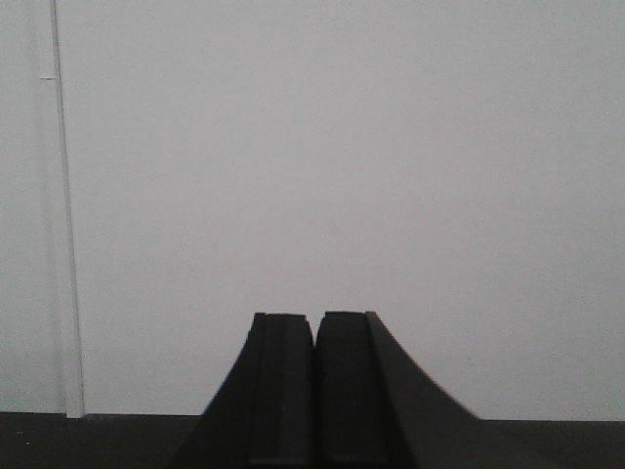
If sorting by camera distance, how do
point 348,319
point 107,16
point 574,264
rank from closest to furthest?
point 348,319, point 107,16, point 574,264

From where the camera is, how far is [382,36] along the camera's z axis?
735 mm

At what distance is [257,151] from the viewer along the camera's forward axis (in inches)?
29.88

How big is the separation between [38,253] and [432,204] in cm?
63.4

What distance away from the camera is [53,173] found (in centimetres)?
75.8

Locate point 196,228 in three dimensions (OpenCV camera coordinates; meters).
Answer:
(-0.184, 0.014, 0.778)

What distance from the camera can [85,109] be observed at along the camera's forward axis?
0.744 meters

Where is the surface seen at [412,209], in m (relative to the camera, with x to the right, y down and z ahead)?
(0.162, -0.016, 0.775)

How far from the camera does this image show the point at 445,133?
75.7 cm

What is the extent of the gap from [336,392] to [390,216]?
704 millimetres

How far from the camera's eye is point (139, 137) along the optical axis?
75.2 centimetres

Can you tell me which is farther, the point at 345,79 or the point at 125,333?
the point at 125,333

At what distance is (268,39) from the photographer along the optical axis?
2.410 feet

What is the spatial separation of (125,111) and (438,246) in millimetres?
537

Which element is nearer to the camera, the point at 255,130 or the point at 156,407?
the point at 255,130

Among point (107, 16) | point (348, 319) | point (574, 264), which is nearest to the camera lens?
point (348, 319)

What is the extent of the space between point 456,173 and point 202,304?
0.463m

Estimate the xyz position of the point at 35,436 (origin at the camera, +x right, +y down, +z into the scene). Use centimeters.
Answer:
(-42.8, 33.6, 75.6)

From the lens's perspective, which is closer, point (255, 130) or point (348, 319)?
point (348, 319)

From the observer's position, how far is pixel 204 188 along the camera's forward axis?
2.517 ft

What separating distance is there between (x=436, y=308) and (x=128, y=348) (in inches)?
20.34

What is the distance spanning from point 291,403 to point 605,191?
845mm

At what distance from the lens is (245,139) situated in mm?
756
